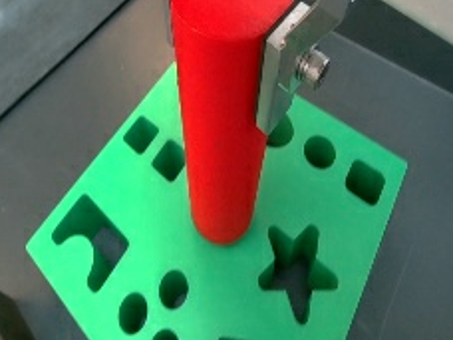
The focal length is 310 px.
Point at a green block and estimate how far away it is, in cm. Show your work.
Pixel: (110, 283)
Edge pixels: (71, 190), (360, 296)
Span in pixels = √((360 - 71)² + (296 - 190)²) = 308 px
True span ≈ 24.1 cm
Distance from the camera = focal length × true span / span in pixels = 310 × 24.1 / 308 = 24.3 cm
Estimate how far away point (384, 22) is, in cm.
35.1
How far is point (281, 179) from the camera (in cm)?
26.0
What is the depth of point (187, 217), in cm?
25.3
